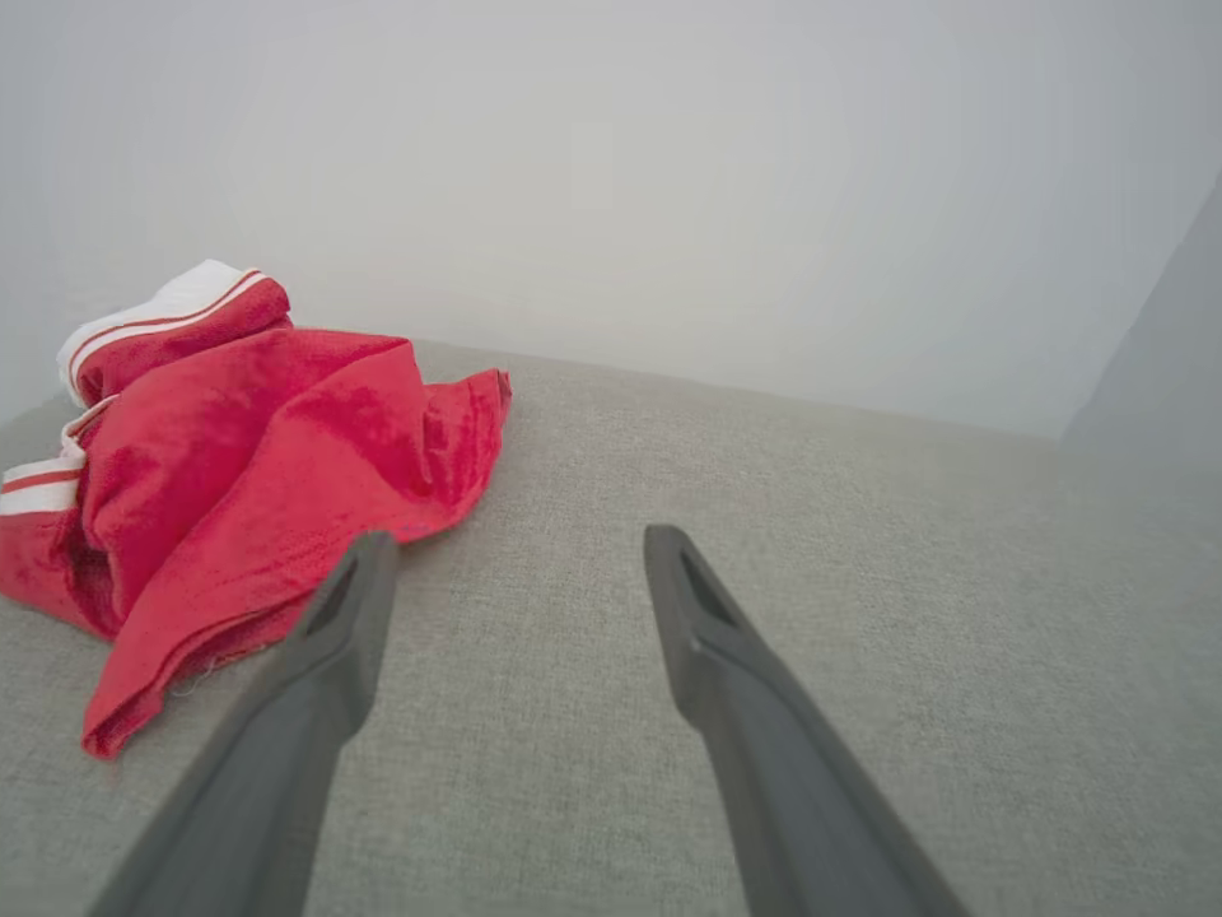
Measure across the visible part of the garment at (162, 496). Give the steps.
Real size ≈ 19.1 cm
Endpoints: (13, 599), (395, 338)
Size in the image = √((395 - 13)² + (599 - 338)²) = 463 px
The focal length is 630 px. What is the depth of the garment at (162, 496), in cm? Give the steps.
Depth = focal length × real size / size in the image = 630 × 19.1 / 463 = 26.0 cm
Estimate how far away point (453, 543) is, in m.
0.292
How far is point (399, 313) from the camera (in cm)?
69.3
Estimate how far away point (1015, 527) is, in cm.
33.9
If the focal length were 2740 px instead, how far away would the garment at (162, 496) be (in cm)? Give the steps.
Depth = focal length × real size / size in the image = 2740 × 19.1 / 463 = 113.0 cm
